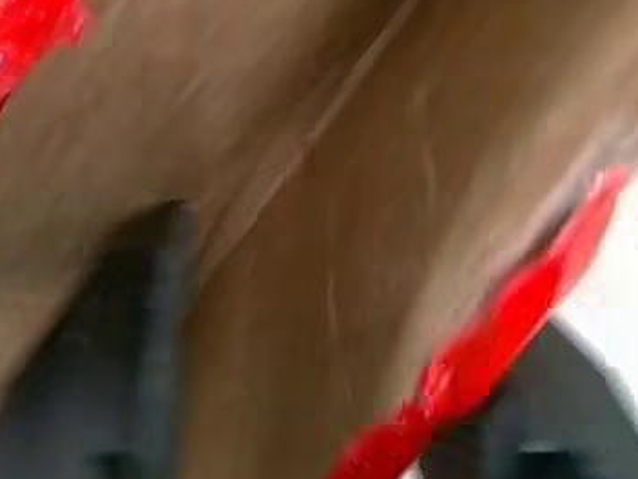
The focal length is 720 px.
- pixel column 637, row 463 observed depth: 65 mm
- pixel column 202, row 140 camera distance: 85 mm
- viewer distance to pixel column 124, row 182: 82 mm
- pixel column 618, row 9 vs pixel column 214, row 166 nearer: pixel column 618, row 9
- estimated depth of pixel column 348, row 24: 81 mm
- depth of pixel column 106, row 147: 76 mm
